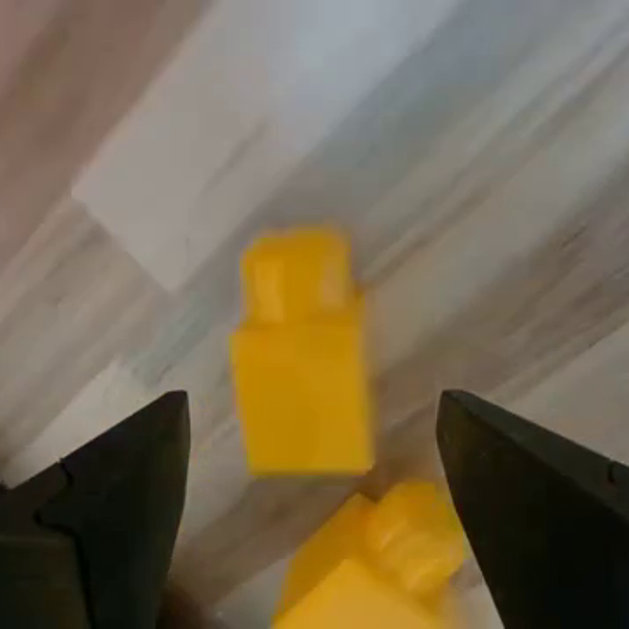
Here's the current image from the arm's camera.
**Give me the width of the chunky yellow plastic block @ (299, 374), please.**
Approx. 3.1 cm

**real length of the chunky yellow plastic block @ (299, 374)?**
Approx. 6.1 cm

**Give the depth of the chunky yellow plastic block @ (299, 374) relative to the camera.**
Approx. 13.5 cm

